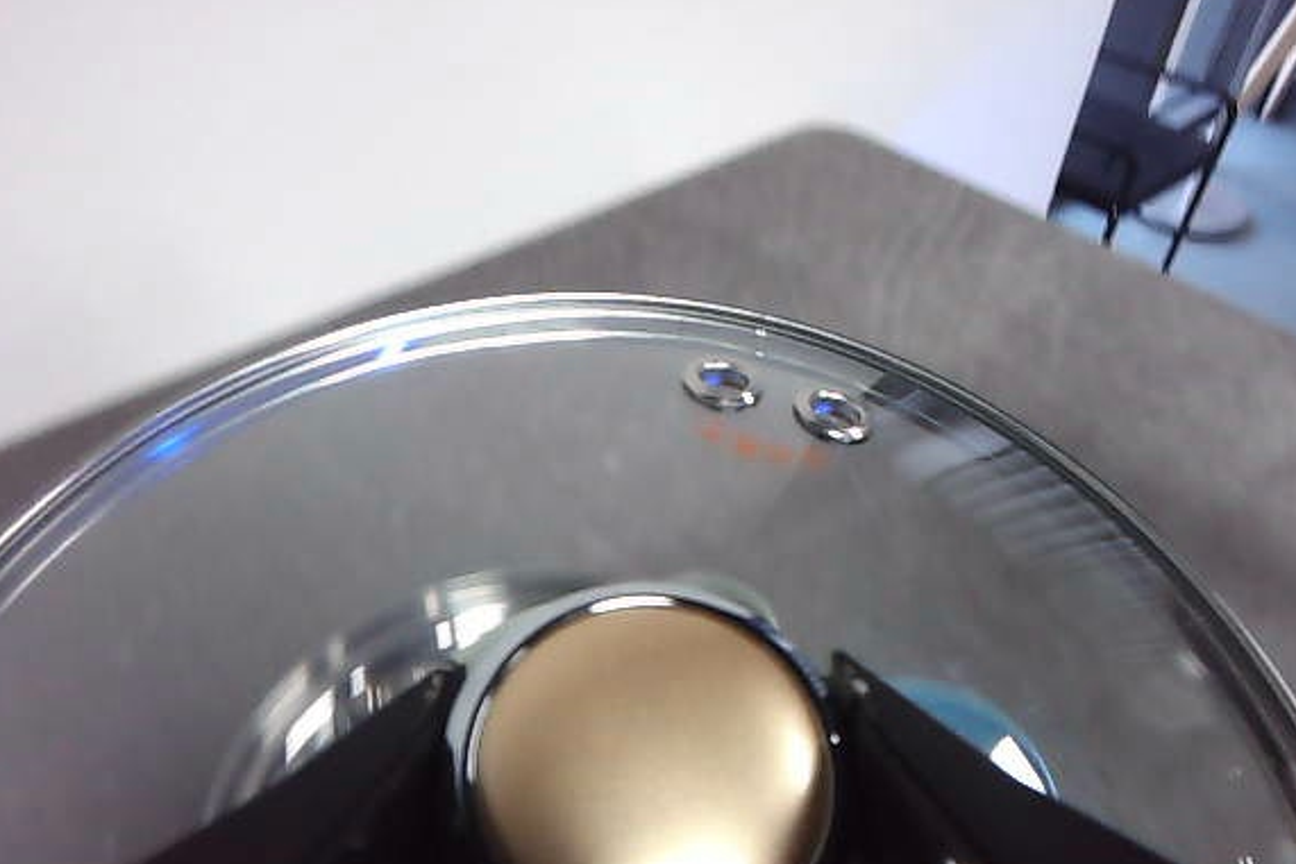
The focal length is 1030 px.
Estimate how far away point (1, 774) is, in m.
0.154
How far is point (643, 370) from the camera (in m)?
0.206
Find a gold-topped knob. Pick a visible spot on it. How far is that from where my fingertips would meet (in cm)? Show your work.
Where the fingertips would meet: pixel (645, 690), depth ≈ 13.3 cm
Gold-topped knob: pixel (652, 763), depth ≈ 10.0 cm
Forward = object depth - fingertip depth = 10.0 - 13.3 = -3.3 cm
Right of the fingertips ≈ 0.1 cm
Down from the fingertips ≈ 0.0 cm
Distance = sqrt(forward^2 + right^2 + down^2) = sqrt((-3.3)^2 + 0.1^2 + 0.0^2) = 3.3 cm
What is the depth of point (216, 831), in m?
0.088
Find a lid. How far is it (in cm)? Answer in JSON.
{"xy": [405, 481], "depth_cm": 18.8}
